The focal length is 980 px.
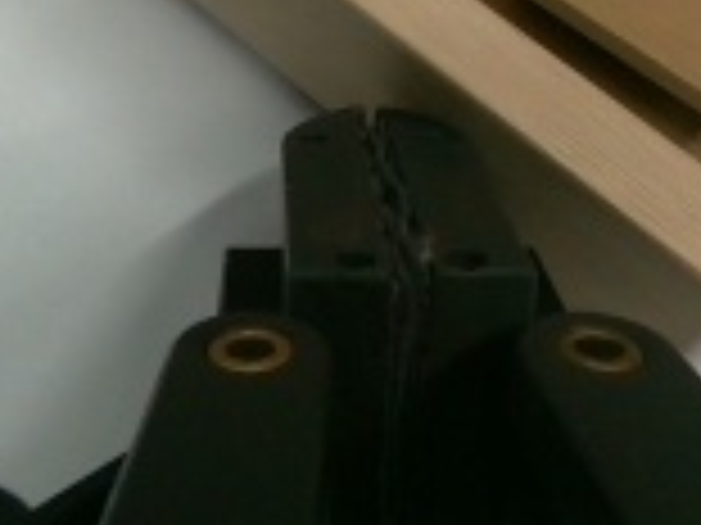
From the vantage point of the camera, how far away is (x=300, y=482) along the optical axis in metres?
0.06

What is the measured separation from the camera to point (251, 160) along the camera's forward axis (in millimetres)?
120

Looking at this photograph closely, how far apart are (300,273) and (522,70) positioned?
0.03m

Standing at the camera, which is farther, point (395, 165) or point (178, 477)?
point (395, 165)

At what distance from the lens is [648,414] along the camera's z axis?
65 millimetres

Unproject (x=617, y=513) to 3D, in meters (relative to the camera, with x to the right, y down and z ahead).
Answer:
(0.015, 0.014, 0.058)

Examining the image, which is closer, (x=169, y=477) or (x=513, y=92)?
(x=169, y=477)

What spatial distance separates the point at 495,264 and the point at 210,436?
0.03 m

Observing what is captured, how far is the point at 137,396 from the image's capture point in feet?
0.35

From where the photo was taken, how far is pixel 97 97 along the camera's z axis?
12.1cm

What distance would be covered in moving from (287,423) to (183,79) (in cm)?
7.1

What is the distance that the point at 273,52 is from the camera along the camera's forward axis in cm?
11.8

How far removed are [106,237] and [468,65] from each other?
0.05 meters

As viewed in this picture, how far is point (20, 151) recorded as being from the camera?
118 millimetres

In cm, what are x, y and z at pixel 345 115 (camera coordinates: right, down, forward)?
(-0.1, -1.4, 9.3)

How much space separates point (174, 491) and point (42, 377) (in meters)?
0.06

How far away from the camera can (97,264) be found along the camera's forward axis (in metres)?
0.11

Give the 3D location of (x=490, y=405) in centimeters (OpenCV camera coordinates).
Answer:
(1.0, 1.1, 7.7)

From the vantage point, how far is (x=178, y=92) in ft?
0.40

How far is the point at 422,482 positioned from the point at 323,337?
14mm
